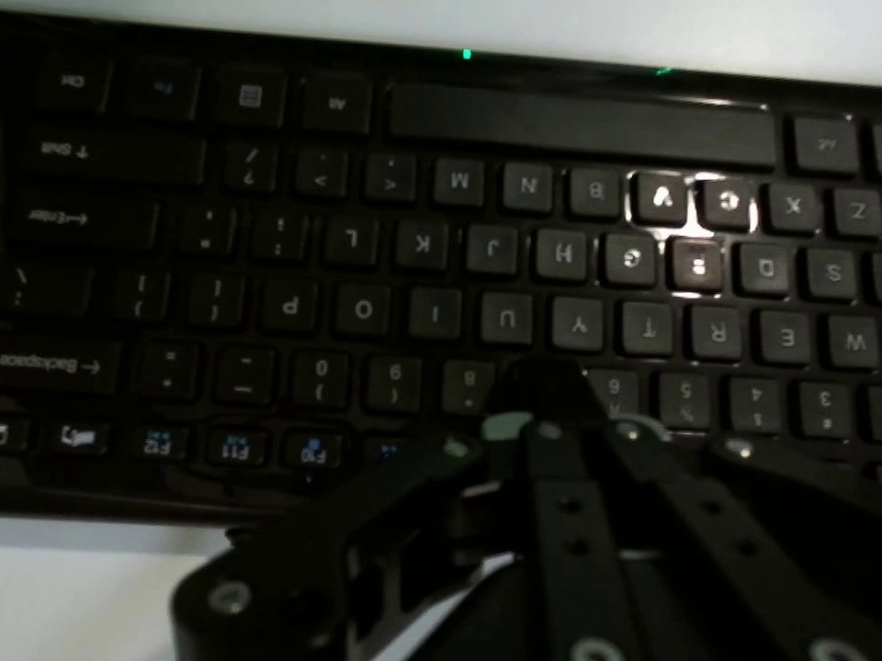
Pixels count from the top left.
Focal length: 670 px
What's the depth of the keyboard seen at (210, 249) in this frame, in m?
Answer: about 0.177 meters
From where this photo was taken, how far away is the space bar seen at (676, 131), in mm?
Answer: about 192 millimeters
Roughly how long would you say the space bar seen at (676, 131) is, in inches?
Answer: about 4.3 inches
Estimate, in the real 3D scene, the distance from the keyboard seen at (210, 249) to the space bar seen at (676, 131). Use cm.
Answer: about 13.4 centimeters
